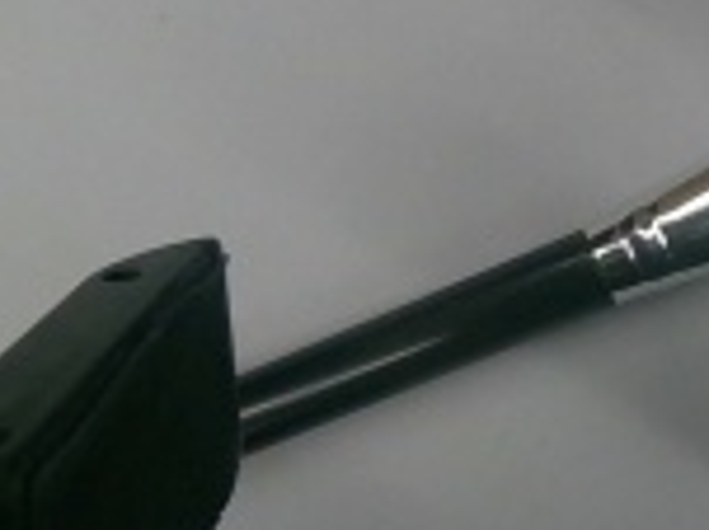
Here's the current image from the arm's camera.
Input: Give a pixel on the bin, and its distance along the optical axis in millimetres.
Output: I can't see the bin here.
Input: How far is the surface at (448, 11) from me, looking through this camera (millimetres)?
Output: The depth is 152 mm.
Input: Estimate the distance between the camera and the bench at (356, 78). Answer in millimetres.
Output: I can't see the bench here.
